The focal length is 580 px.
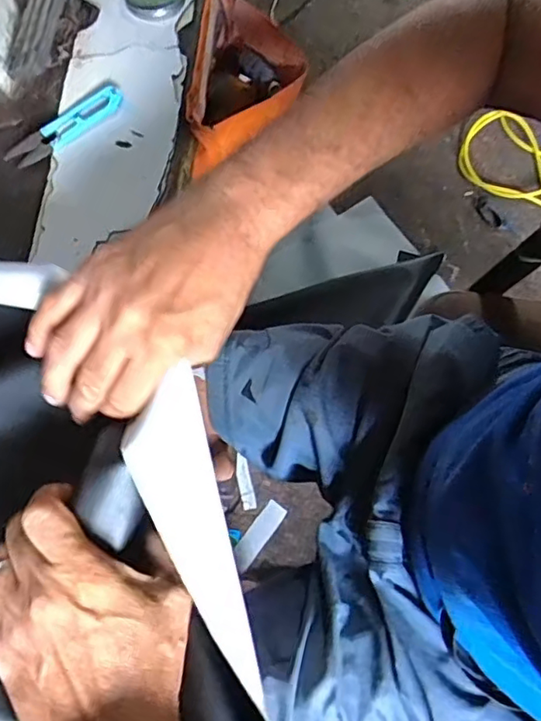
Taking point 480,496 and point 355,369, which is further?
point 355,369

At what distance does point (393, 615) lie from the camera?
0.520 m

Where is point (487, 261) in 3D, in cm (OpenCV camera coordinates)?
(46.5, -21.2, 125.2)

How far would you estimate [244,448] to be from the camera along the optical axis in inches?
26.22

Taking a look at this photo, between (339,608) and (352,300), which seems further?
(352,300)

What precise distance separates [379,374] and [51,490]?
0.330 m

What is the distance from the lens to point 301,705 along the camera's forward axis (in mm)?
499

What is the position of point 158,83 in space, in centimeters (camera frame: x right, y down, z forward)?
(-9.2, -22.9, 47.8)

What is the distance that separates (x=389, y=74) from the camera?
35.1cm

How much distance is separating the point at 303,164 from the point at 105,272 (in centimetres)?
12.9

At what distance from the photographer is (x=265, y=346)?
0.604 meters

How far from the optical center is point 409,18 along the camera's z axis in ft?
1.205

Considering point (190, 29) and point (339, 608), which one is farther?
point (339, 608)

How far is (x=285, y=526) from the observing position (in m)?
1.097

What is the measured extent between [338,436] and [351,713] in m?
0.241

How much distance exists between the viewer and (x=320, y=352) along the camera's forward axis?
600mm

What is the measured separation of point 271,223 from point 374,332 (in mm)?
278

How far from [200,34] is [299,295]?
701 mm

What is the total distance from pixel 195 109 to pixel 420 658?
0.502m

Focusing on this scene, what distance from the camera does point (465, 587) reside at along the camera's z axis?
16.82 inches

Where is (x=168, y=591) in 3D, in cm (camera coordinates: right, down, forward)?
(-5.7, 12.9, 32.7)

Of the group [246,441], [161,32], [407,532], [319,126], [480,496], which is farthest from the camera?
[246,441]

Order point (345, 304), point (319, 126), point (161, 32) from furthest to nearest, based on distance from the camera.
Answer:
point (345, 304) > point (161, 32) > point (319, 126)
